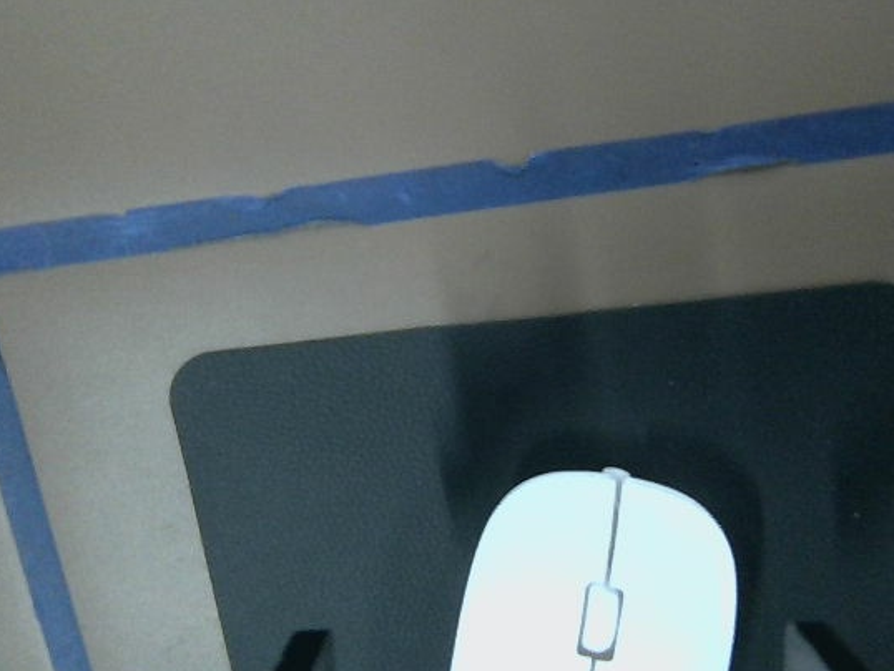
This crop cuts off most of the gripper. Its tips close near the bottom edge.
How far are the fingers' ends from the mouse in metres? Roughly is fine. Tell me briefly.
About 0.01 m.
